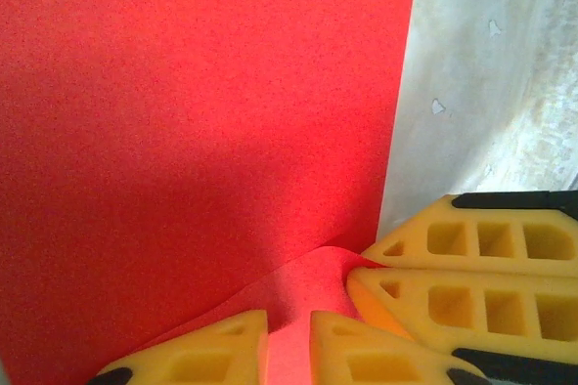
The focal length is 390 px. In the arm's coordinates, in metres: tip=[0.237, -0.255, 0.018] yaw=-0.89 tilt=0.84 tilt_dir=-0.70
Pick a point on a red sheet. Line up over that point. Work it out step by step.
Red sheet: pixel (188, 107)
Going straight down, the gripper lands at: (276, 322)
Offset right in the picture ~ -0.021 m
Offset up in the picture ~ 0.055 m
Picture right, in the arm's axes = (cos(yaw), sin(yaw)) = (cos(-0.89), sin(-0.89)) = (0.629, -0.777)
Picture up, in the arm's axes = (-sin(yaw), cos(yaw)) = (0.777, 0.629)
Move = offset right * picture right + offset up * picture up = -0.021 * (0.629, -0.777) + 0.055 * (0.777, 0.629) = (0.030, 0.051) m
New position = tip + move = (0.237, -0.255) + (0.030, 0.051) = (0.267, -0.204) m
Distance to move = sqrt(0.030**2 + 0.051**2) = 0.059 m
Lined up to begin with (within 0.02 m)? 0.059 >= 0.02, so no
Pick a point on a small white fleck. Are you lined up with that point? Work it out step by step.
Small white fleck: pixel (438, 107)
Going straight down, the gripper lands at: (276, 322)
Offset right in the picture ~ 0.081 m
Offset up in the picture ~ 0.046 m
Picture right, in the arm's axes = (cos(yaw), sin(yaw)) = (cos(-0.89), sin(-0.89)) = (0.629, -0.777)
Picture up, in the arm's axes = (-sin(yaw), cos(yaw)) = (0.777, 0.629)
Move = offset right * picture right + offset up * picture up = 0.081 * (0.629, -0.777) + 0.046 * (0.777, 0.629) = (0.087, -0.034) m
New position = tip + move = (0.237, -0.255) + (0.087, -0.034) = (0.324, -0.289) m
Distance to move = sqrt(0.087**2 + (-0.034)**2) = 0.093 m
Lined up (within 0.02 m)? 0.093 >= 0.02, so no
